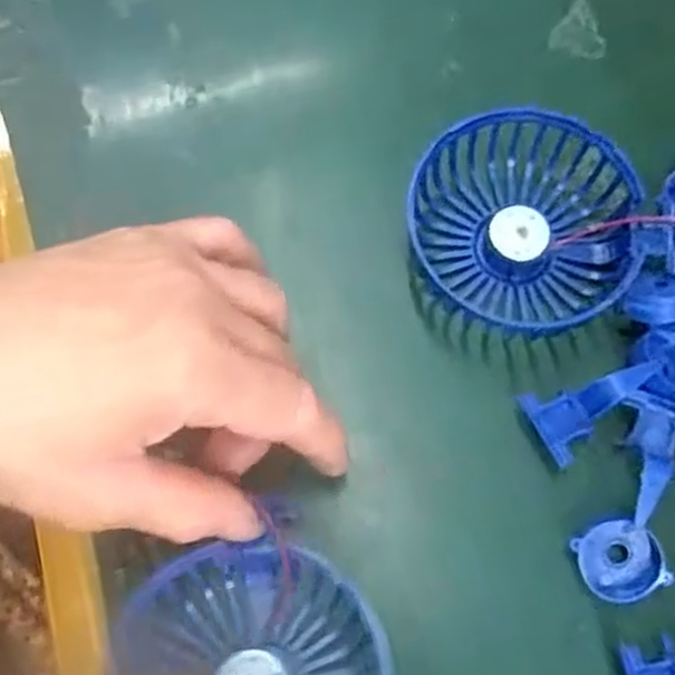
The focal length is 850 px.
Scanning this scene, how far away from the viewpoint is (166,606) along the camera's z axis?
0.298 metres

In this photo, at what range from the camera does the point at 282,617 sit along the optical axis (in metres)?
0.301

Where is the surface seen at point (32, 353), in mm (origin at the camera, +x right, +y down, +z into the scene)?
(-79, 4, 224)

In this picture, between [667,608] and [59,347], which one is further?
[667,608]

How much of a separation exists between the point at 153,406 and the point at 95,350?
0.070ft

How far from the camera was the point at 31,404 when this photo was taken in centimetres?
22.3

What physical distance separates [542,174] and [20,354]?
0.734 feet

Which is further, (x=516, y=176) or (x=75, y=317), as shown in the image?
(x=516, y=176)

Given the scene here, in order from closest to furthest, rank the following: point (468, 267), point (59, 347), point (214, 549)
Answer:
1. point (59, 347)
2. point (214, 549)
3. point (468, 267)

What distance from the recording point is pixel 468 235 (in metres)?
0.349

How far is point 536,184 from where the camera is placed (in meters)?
0.354

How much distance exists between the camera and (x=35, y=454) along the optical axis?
0.228 m

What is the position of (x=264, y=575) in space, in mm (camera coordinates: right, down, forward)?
(-26, 85, 302)

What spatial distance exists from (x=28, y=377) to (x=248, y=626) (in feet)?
0.427

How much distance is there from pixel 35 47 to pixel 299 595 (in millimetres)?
263

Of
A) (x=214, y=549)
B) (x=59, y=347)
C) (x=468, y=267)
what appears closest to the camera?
(x=59, y=347)

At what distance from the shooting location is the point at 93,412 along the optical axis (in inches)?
8.85

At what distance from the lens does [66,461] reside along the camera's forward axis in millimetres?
232

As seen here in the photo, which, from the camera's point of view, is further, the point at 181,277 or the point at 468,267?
the point at 468,267

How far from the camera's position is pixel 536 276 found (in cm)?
34.3

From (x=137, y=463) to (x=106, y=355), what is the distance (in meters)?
0.040

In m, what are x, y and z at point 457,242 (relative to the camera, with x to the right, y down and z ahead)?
(0.049, -0.039, 0.348)

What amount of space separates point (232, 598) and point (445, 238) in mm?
163
